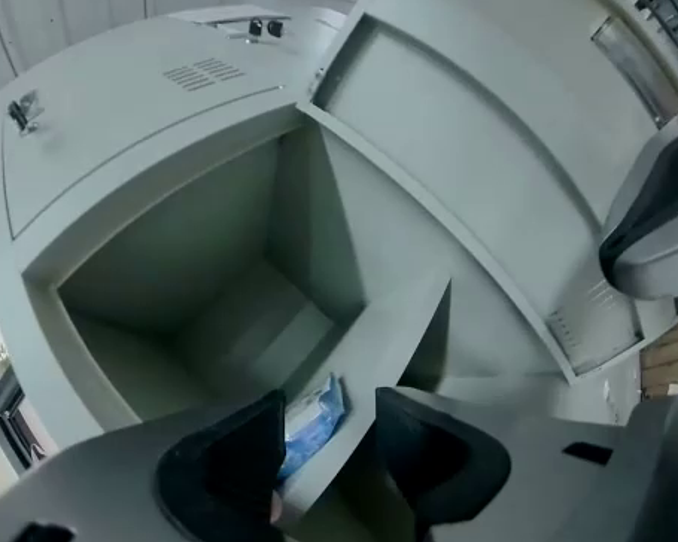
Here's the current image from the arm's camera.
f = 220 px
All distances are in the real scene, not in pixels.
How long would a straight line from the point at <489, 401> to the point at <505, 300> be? 16.6 cm
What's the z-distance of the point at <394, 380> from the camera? 16.7 cm
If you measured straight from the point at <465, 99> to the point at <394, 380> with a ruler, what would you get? 22.4 cm
